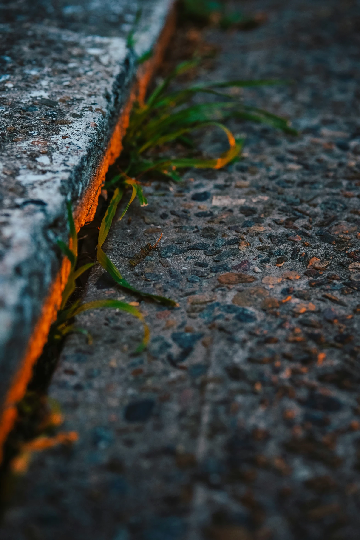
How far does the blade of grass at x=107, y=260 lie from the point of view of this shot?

0.224 m

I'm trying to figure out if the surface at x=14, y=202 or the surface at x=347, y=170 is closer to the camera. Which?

the surface at x=14, y=202

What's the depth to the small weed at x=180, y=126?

0.311 m

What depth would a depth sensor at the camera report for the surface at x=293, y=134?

0.313 m

